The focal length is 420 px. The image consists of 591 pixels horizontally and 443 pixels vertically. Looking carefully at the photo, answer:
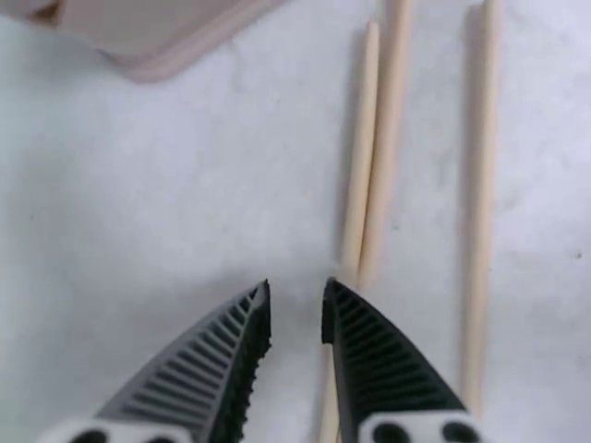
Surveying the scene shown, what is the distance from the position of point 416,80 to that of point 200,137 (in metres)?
0.075

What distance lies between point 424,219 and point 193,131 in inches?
3.35

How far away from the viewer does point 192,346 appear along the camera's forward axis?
0.328 ft

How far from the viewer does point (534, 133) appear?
0.439ft

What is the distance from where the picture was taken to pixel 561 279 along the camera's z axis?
0.455 feet

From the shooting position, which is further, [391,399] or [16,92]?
[16,92]

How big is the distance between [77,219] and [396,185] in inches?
4.63

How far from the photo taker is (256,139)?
0.143 metres

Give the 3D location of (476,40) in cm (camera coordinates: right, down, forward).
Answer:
(5.6, -5.7, 13.1)

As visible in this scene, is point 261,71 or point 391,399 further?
point 261,71

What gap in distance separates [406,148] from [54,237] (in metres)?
0.134

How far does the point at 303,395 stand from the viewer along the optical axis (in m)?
0.153

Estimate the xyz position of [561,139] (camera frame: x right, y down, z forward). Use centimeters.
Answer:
(8.4, -2.7, 13.3)

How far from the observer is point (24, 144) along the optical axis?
0.507 feet

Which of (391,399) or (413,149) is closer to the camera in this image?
(391,399)

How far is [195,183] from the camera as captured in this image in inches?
5.84

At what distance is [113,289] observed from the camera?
0.524ft

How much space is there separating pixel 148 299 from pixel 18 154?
0.072 meters

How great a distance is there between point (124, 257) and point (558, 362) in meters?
0.158

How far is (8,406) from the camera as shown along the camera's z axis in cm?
17.2

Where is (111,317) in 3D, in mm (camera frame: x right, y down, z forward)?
(-72, 37, 162)
